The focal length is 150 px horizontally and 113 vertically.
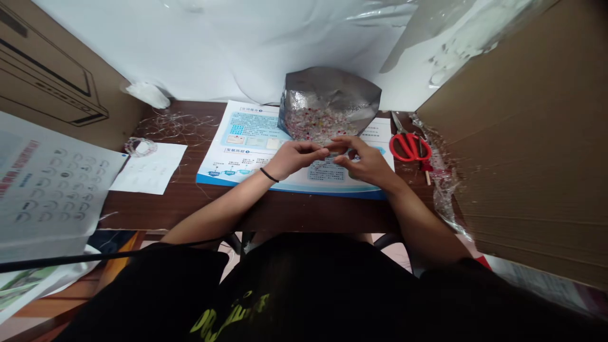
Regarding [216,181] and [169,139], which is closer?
[216,181]

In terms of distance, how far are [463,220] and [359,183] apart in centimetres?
23.3

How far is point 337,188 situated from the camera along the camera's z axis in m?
0.316

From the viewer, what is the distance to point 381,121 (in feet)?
1.293

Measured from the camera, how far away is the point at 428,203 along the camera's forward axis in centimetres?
32.6

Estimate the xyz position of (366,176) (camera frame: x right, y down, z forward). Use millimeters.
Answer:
(103, 9, 242)

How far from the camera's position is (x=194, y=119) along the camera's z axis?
0.367m

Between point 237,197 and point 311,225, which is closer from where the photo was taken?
point 237,197

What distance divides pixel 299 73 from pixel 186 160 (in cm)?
34.4

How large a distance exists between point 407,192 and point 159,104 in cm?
57.5

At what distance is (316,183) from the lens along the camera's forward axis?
321 millimetres

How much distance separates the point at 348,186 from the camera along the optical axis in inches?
12.53

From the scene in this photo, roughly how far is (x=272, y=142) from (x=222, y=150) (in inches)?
4.45

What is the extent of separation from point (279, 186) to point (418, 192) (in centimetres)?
30.5

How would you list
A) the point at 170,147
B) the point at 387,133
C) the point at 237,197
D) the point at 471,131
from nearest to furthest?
the point at 237,197
the point at 471,131
the point at 170,147
the point at 387,133

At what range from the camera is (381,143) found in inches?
14.69

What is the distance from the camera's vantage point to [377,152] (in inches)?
9.33

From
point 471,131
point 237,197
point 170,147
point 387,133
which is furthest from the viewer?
point 387,133

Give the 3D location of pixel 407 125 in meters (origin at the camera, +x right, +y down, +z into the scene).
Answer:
(0.275, -0.160, 0.393)

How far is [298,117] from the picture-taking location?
1.222 ft

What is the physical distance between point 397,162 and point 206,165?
434 millimetres

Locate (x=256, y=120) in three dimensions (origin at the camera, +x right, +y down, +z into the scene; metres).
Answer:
(-0.112, -0.170, 0.375)
